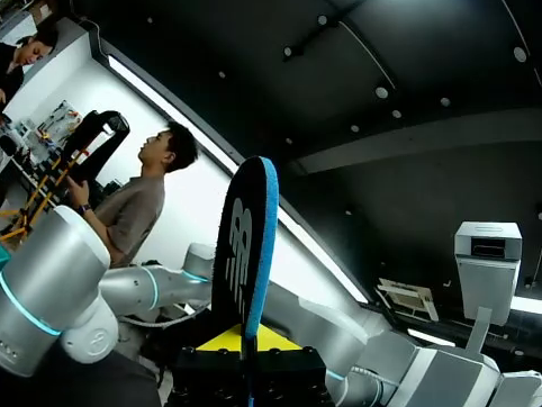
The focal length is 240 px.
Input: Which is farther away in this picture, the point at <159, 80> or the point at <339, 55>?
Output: point at <159, 80>
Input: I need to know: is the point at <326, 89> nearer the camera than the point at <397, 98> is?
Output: nope
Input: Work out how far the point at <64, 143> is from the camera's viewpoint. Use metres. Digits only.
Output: 2.16
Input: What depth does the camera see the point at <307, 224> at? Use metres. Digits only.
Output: 3.54
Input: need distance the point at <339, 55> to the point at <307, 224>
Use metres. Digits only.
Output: 2.40
